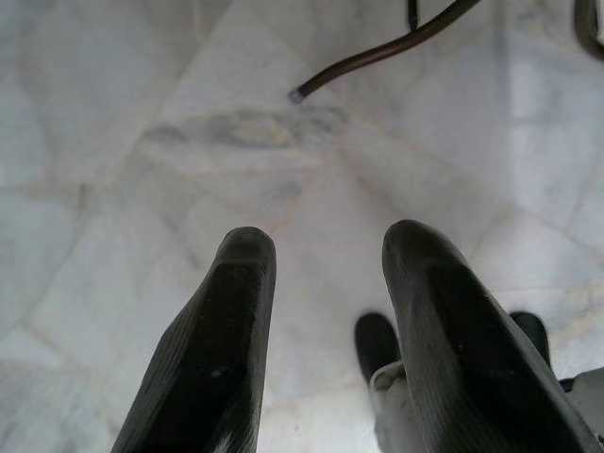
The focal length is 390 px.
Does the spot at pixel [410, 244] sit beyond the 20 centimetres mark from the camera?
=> No
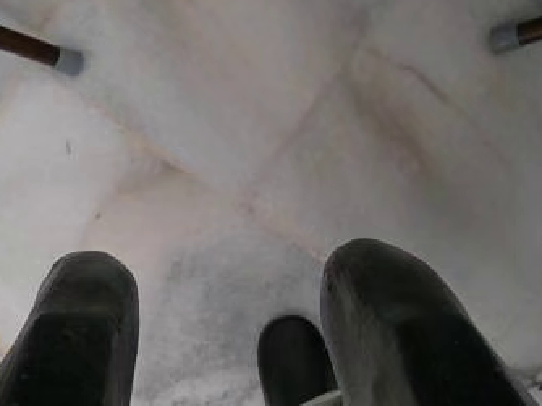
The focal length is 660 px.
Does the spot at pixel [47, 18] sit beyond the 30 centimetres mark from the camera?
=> Yes
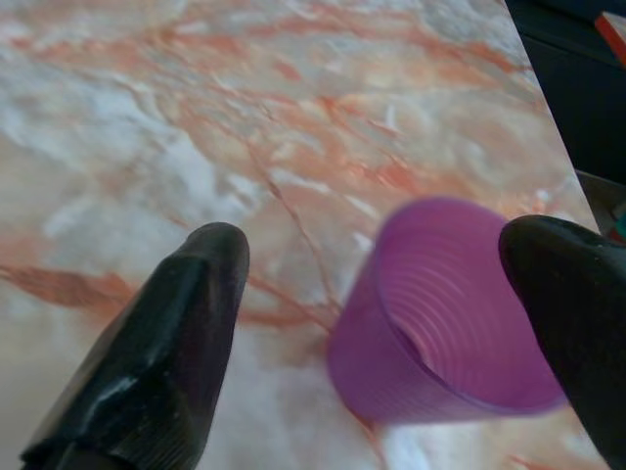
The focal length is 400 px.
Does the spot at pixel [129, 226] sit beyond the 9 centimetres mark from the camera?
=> Yes
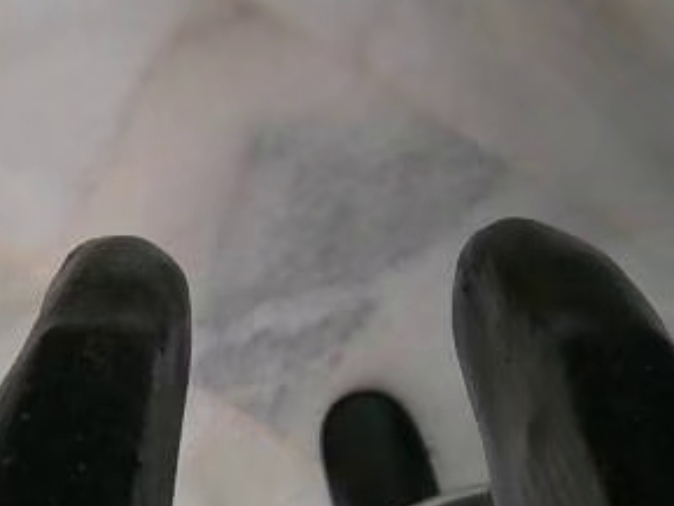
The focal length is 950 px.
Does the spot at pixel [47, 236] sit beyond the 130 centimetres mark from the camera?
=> No
